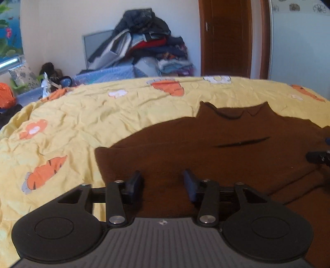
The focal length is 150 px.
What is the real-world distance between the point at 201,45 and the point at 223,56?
1.344ft

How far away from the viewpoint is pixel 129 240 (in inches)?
1.88

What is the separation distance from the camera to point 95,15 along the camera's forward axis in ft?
5.535

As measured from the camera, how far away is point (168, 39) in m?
1.710

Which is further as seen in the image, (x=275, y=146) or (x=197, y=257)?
(x=275, y=146)

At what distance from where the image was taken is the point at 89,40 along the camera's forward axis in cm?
189.9

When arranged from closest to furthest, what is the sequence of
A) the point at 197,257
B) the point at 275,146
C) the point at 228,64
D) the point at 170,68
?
the point at 197,257 → the point at 275,146 → the point at 170,68 → the point at 228,64

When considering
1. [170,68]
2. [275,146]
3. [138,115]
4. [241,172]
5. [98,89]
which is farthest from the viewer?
[170,68]

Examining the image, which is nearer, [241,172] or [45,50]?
[241,172]

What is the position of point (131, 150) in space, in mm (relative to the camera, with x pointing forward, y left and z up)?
(192, 39, -15)

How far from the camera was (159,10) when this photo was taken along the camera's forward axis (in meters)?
1.708

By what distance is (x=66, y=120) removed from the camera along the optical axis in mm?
315

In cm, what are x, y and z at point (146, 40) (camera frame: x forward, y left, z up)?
(153.0, 18.4, 112.1)

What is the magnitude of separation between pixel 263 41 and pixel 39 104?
5.644 ft

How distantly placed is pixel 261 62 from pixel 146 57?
4.328 ft

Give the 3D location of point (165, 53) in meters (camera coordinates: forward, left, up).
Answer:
(1.736, -0.038, 1.059)

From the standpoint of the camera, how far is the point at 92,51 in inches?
79.21

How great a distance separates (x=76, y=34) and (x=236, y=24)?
263.3cm

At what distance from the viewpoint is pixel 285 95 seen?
380mm

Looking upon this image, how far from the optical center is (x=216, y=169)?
16.3 cm

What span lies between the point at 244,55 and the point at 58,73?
10.714ft

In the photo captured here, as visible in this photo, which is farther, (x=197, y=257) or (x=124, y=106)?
(x=124, y=106)

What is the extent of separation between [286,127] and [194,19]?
7.839 ft
